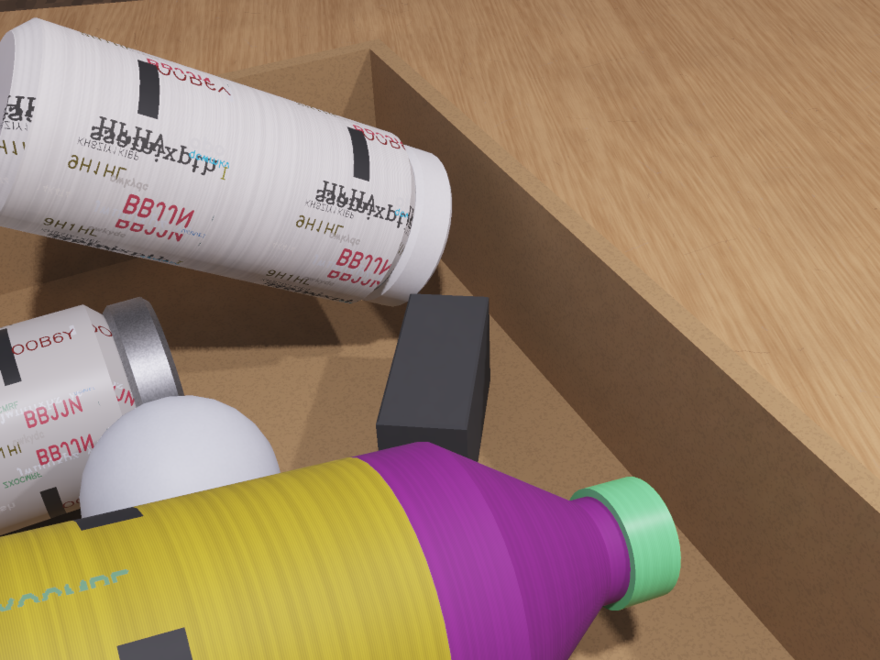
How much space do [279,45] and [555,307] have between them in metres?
0.36

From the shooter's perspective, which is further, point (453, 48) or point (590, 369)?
point (453, 48)

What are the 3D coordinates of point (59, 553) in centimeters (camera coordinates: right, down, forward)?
(-7.0, 4.1, 20.6)

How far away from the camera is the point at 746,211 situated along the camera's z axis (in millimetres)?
513

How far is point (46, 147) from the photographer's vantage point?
316 mm

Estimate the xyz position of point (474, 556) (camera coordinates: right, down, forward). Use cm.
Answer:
(0.7, 4.5, 22.3)

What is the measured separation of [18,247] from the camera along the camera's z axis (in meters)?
0.47

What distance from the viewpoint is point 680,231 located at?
1.645ft

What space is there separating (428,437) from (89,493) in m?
0.10

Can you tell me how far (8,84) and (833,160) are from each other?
0.39 meters

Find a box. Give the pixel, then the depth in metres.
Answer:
[438,376], 0.361 metres

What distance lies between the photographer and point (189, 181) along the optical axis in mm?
338

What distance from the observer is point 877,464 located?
0.38 meters

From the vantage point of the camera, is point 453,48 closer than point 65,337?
No

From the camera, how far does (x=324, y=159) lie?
0.36 meters

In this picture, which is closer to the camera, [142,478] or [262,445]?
[142,478]

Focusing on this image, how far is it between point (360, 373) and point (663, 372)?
132mm

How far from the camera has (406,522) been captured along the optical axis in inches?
8.79
